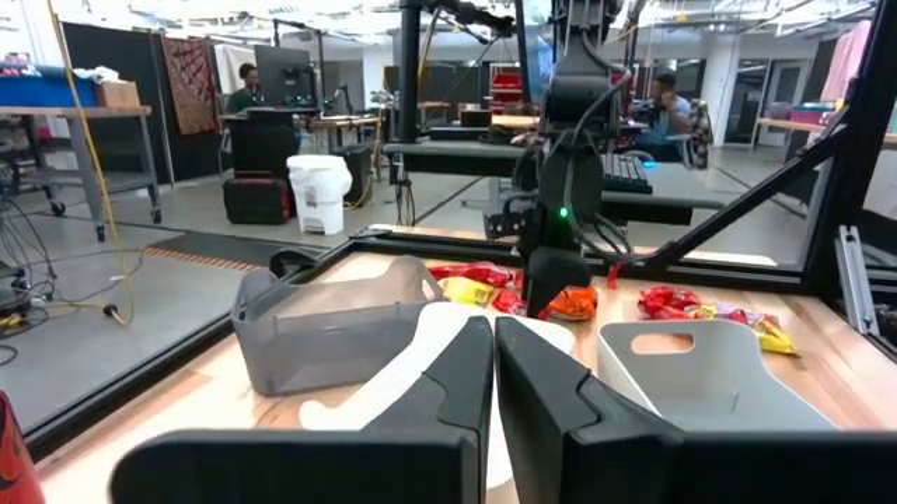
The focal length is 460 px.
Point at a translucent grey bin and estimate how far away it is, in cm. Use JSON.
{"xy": [323, 331], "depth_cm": 40.6}
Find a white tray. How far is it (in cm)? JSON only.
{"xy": [440, 322], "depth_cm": 42.4}
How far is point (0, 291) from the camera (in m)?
2.574
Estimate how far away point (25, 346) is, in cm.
212.4
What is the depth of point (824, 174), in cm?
61.4
